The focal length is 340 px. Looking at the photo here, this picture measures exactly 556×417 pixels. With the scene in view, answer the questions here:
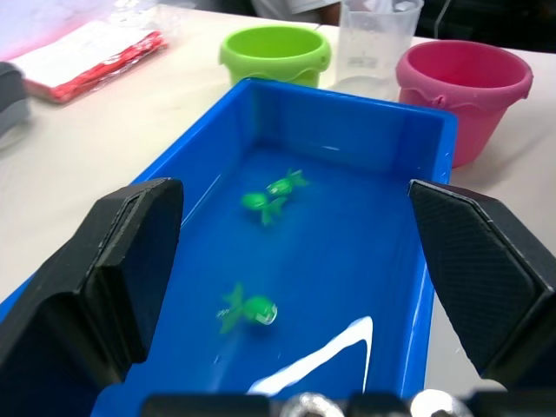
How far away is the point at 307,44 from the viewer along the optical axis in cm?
38.6

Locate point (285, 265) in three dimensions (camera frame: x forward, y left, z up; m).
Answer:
(0.254, -0.006, -0.043)

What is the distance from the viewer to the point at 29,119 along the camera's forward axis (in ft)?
1.52

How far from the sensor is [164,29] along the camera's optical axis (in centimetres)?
64.0

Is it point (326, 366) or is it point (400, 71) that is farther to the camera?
point (400, 71)

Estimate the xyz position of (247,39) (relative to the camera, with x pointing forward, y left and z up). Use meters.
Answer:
(0.389, 0.034, 0.191)

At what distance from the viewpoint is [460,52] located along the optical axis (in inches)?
14.06

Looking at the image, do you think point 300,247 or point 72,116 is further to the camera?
point 72,116

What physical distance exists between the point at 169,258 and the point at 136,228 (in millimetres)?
22

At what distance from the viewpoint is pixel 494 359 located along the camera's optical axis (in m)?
0.07

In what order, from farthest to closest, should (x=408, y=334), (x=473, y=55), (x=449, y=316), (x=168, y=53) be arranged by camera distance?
(x=168, y=53) → (x=473, y=55) → (x=408, y=334) → (x=449, y=316)

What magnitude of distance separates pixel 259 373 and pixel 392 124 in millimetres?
218

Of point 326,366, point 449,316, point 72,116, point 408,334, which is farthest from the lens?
point 72,116

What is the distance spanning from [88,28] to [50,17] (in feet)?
0.19

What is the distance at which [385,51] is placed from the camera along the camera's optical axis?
396 mm

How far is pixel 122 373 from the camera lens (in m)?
0.07

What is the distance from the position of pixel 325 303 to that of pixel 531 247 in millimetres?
178

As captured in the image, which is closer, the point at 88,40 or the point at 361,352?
the point at 361,352

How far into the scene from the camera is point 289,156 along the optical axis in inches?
13.46

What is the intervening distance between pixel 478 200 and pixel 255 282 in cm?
18.8

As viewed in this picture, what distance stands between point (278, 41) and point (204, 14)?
37.6 cm

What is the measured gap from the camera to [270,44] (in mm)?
406

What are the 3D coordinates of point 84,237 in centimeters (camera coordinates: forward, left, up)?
(6.2, 3.5, -0.6)
